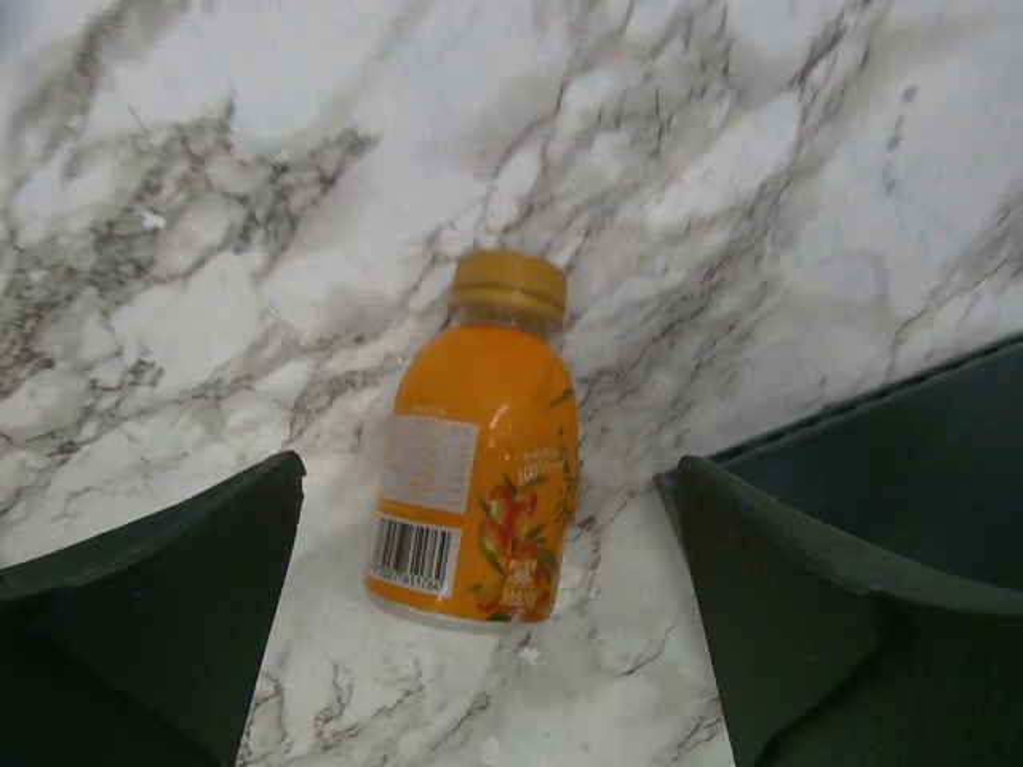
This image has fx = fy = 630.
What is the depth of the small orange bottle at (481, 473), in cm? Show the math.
True size ≈ 11.5 cm
Edges: (458, 620), (518, 252)
Size in pixels = sqrt((518 - 458)^2 + (620 - 252)^2) = 373 px
Depth = focal length * true size / size in pixels = 630 * 11.5 / 373 = 19.4 cm
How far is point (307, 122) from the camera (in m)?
0.238
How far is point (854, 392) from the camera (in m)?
0.248
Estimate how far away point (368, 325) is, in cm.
24.1
